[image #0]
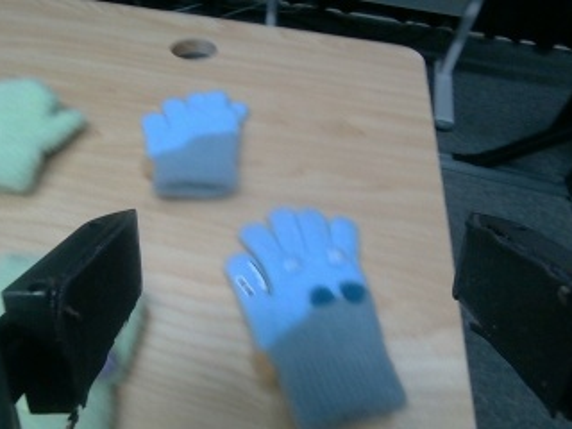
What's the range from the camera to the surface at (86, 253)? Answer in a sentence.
The estimated depth of the surface at (86, 253) from the camera is 70 mm.
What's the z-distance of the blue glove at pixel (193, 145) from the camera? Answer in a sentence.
In camera coordinates, the blue glove at pixel (193, 145) has a depth of 288 mm.
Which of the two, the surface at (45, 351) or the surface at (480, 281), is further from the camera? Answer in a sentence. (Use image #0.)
Depth comparison of the surface at (45, 351) and the surface at (480, 281): the farther is the surface at (480, 281).
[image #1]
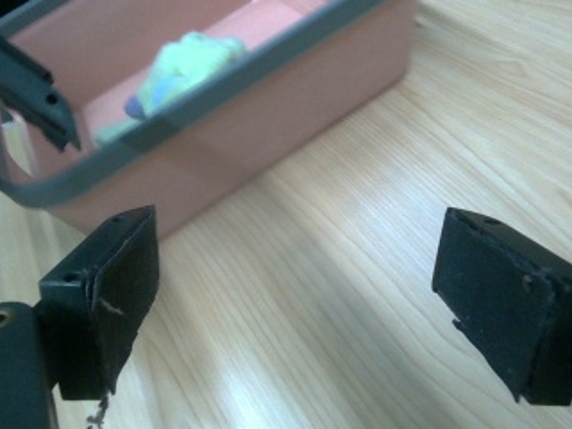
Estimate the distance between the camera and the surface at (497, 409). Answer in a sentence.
The distance from the camera to the surface at (497, 409) is 168 mm.
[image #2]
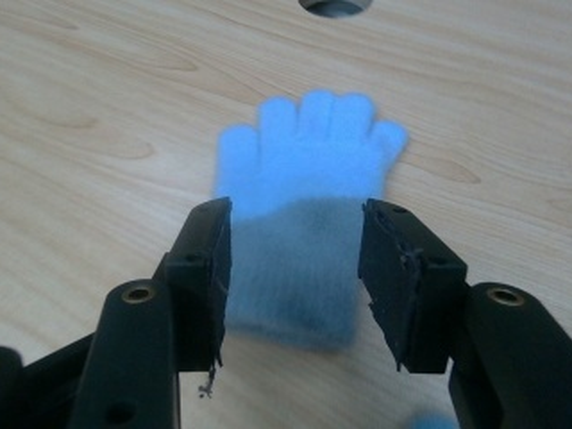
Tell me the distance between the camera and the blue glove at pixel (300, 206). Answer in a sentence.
The distance from the camera to the blue glove at pixel (300, 206) is 162 mm.
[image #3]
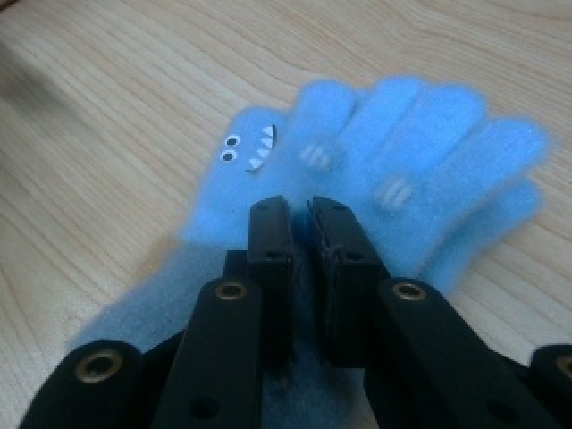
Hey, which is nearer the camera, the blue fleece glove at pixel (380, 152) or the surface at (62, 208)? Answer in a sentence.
For the blue fleece glove at pixel (380, 152) versus the surface at (62, 208), closer to the camera is the blue fleece glove at pixel (380, 152).
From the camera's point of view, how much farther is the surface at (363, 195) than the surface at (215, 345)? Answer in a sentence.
The additional distance from the camera to the surface at (363, 195), beyond the surface at (215, 345), is 42 mm.
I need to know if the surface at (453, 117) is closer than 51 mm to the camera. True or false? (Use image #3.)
False.
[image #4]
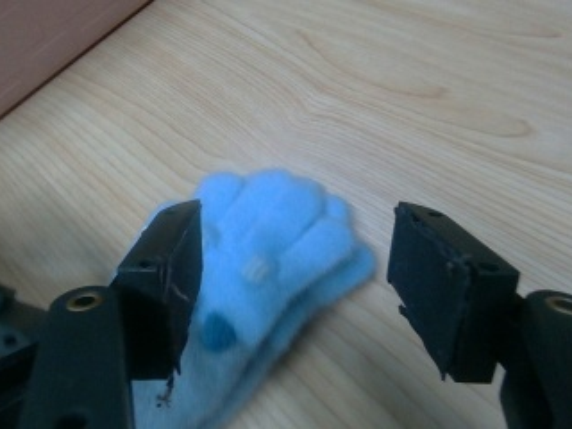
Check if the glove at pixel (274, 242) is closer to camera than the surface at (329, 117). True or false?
True.
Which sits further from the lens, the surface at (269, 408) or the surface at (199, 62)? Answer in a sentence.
Of the surface at (199, 62) and the surface at (269, 408), the more distant from the viewpoint is the surface at (199, 62).
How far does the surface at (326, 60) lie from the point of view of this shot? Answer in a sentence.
The surface at (326, 60) appears at a camera distance of 223 mm.
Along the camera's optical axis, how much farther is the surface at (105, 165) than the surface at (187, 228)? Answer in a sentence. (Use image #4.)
Relative to the surface at (187, 228), the surface at (105, 165) is further back by 122 mm.
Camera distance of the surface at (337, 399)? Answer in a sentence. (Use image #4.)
The photo places the surface at (337, 399) at a depth of 139 mm.
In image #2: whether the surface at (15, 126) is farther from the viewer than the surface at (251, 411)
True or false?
True.
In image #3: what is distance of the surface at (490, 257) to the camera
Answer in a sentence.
From where the picture was taken, the surface at (490, 257) is about 124 mm away.
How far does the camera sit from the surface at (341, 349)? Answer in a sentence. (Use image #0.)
The estimated depth of the surface at (341, 349) from the camera is 194 mm.
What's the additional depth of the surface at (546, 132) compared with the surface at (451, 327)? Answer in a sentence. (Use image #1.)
How much farther the surface at (546, 132) is than the surface at (451, 327) from the camera: 42 mm.
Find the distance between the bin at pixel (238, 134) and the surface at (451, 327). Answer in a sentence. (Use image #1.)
The direct distance between the bin at pixel (238, 134) and the surface at (451, 327) works out to 145 mm.
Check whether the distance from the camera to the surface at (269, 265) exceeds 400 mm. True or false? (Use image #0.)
False.
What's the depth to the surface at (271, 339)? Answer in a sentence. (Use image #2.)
The range from the camera to the surface at (271, 339) is 147 mm.
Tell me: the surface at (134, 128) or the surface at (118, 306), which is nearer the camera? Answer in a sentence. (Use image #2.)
Of the surface at (134, 128) and the surface at (118, 306), the camera is closer to the surface at (118, 306).
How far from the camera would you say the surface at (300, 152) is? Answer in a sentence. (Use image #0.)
The depth at the surface at (300, 152) is 315 mm.
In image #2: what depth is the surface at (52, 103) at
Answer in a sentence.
The distance from the camera to the surface at (52, 103) is 213 mm.
